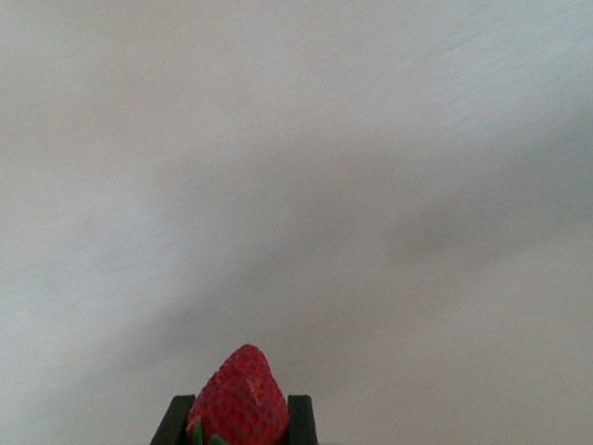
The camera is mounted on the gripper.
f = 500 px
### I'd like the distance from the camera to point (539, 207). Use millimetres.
244 millimetres

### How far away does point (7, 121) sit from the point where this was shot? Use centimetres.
28.5 centimetres

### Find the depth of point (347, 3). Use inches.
9.5 inches

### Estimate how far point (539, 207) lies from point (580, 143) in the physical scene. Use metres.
0.033 metres

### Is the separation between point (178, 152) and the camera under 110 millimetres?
no

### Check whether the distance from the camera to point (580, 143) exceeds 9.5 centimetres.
yes

